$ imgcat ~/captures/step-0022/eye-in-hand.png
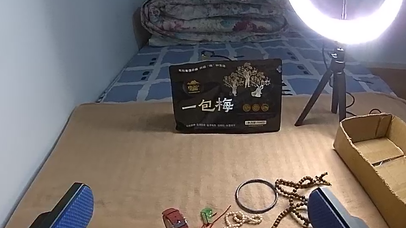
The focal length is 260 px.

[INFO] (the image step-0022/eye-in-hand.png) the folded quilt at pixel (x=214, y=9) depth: 116 cm
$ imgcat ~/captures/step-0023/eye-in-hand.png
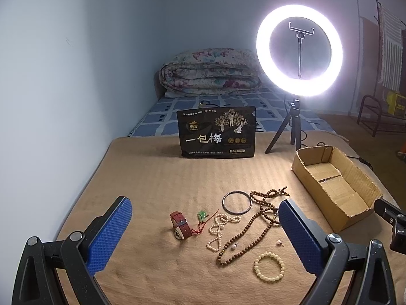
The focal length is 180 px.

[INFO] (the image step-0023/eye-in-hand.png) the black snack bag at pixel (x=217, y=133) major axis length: 23 cm
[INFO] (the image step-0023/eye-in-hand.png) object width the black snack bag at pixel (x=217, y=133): 16 cm
